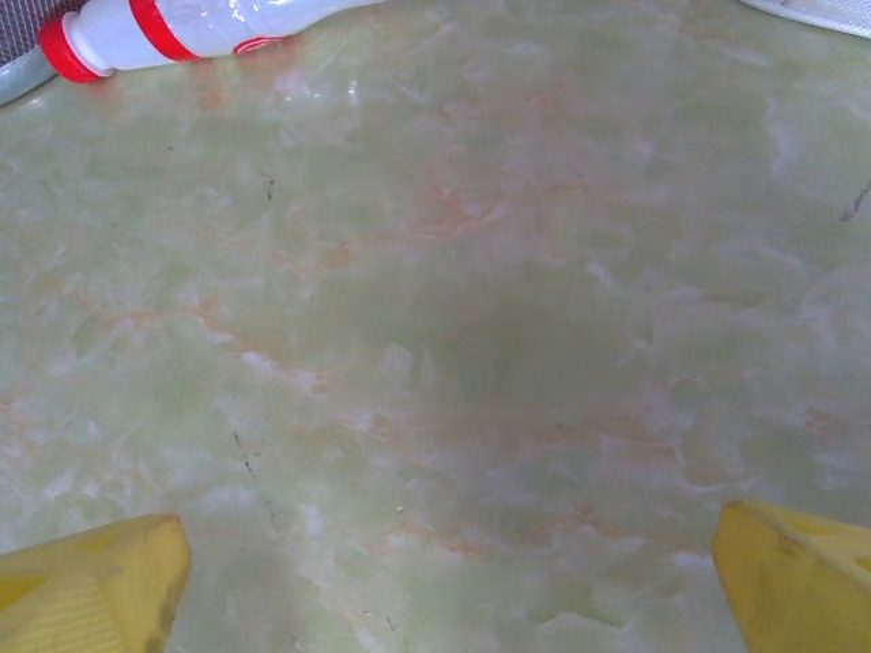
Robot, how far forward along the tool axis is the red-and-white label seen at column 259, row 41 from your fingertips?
0.23 m
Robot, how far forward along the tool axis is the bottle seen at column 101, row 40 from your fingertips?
0.23 m
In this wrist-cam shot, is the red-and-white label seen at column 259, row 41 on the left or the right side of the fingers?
left
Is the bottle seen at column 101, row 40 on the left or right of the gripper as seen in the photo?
left
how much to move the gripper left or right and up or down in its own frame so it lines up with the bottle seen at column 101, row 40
left 0.17 m, then up 0.09 m
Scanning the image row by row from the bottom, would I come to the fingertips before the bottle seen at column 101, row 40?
yes
